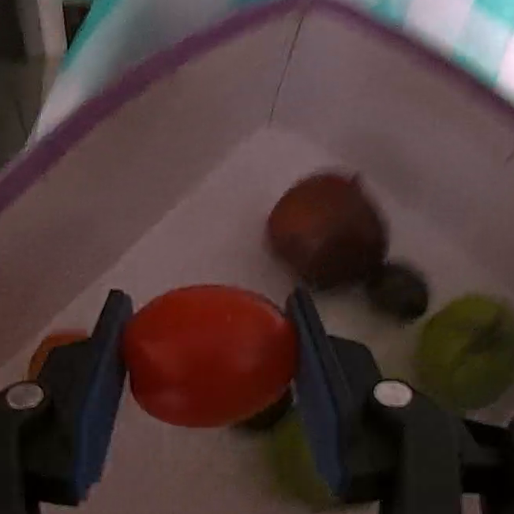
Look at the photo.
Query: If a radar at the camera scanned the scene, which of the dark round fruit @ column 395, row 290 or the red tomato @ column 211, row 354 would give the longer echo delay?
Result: the dark round fruit
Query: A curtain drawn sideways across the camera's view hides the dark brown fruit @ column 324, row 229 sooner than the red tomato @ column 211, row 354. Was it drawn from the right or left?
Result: right
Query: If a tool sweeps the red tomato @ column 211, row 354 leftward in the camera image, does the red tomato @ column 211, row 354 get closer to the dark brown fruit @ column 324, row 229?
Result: no
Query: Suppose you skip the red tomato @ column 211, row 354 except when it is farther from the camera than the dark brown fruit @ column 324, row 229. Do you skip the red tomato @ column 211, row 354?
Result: yes
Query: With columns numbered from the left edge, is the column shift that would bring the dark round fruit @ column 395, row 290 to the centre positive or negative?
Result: negative
